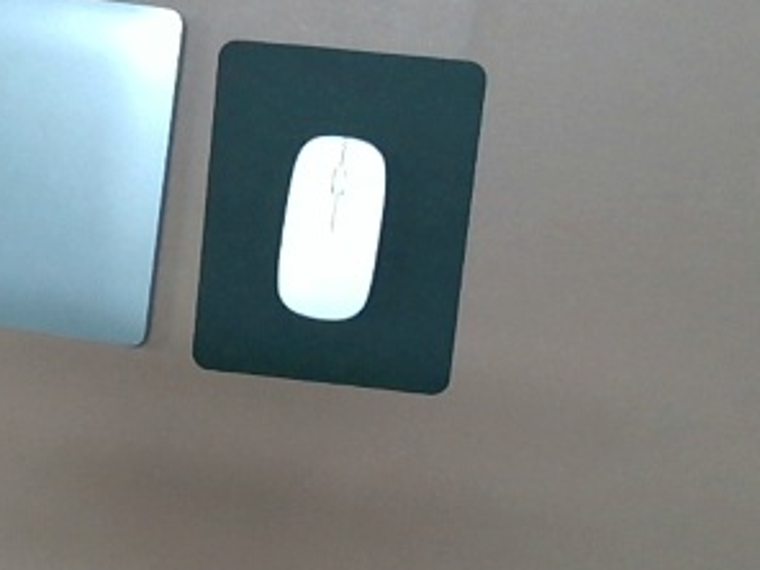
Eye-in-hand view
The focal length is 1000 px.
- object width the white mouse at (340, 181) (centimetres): 5.7
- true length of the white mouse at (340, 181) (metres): 0.115
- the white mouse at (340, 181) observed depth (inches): 24.0
